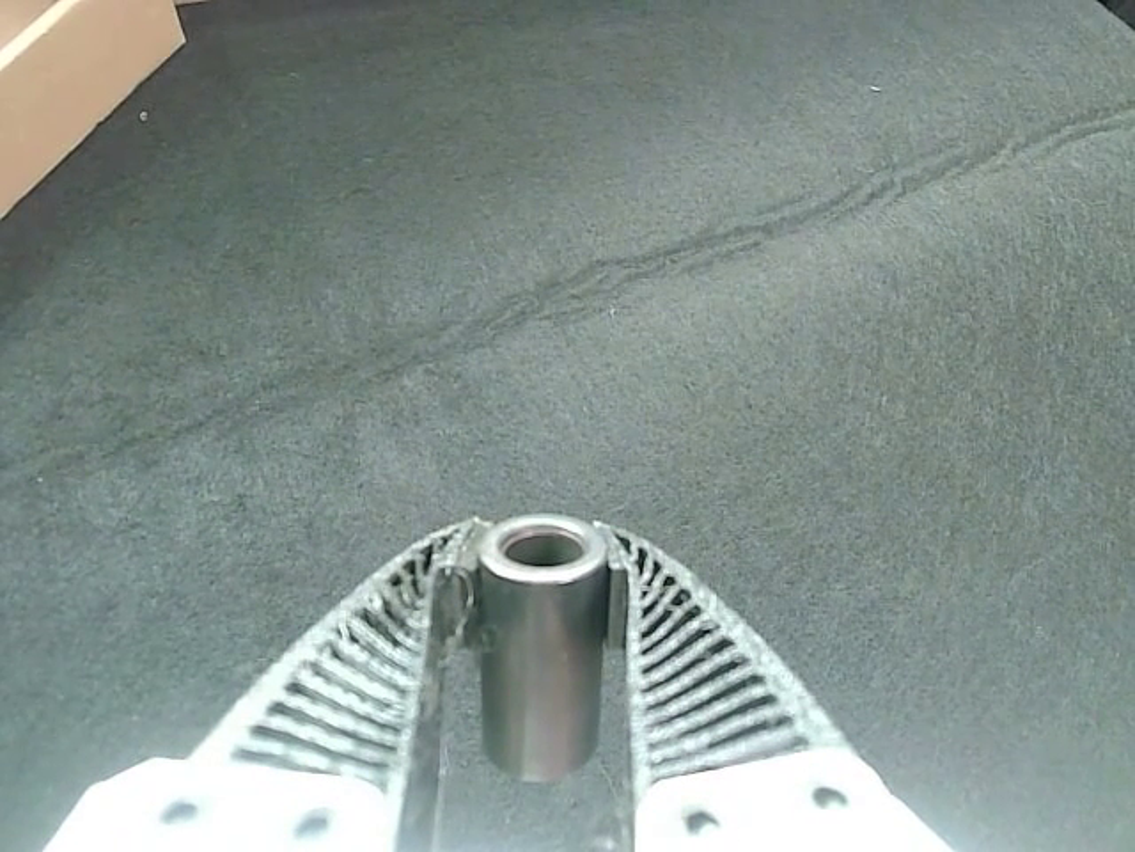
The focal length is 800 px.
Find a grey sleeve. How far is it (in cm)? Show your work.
Pixel: (541, 666)
Edge pixels: (522, 780), (550, 515)
Span in the image = sqrt((550 - 522)^2 + (780 - 515)^2) = 266 px
Actual span ≈ 4.3 cm
Distance from the camera = focal length * actual span / span in the image = 800 * 4.3 / 266 = 12.9 cm
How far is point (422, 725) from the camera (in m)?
0.090
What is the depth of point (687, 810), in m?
0.076
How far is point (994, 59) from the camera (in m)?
0.387
